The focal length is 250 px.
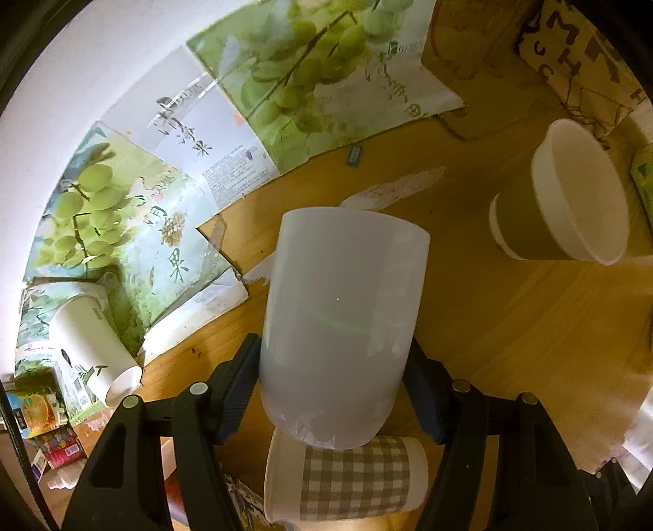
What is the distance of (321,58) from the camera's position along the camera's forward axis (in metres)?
0.115

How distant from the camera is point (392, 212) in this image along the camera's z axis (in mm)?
151

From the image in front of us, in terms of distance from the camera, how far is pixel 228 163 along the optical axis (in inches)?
6.38

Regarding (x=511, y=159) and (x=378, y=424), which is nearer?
(x=378, y=424)

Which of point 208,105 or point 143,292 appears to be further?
point 143,292

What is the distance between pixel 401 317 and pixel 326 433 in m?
0.053

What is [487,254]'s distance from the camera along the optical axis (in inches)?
5.53

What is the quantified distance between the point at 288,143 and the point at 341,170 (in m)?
0.044

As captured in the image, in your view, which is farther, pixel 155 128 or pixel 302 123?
pixel 302 123

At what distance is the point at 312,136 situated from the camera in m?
0.158

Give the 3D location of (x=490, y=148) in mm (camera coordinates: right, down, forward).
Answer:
(123, -94, 142)

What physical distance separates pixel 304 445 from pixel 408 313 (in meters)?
0.085

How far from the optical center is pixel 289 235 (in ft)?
0.287

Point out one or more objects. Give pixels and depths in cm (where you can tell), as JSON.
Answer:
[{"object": "plain white cup", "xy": [340, 322], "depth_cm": 7.8}, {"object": "checked cup", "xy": [347, 481], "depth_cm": 9.0}, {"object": "brown paper cup", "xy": [563, 196]}]

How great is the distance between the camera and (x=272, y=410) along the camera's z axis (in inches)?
3.44

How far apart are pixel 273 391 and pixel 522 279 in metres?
0.168

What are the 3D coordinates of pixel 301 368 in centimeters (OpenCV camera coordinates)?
(-0.9, 3.2, 8.0)

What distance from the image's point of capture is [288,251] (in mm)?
87
